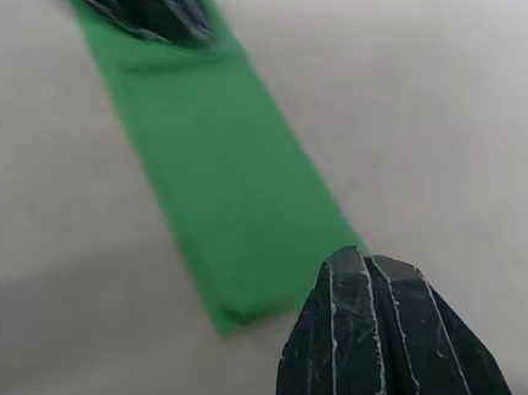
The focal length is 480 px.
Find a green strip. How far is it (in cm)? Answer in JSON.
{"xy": [256, 221], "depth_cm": 10.2}
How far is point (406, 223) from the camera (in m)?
0.11
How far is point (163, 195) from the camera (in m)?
0.10
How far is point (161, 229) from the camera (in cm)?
10.0
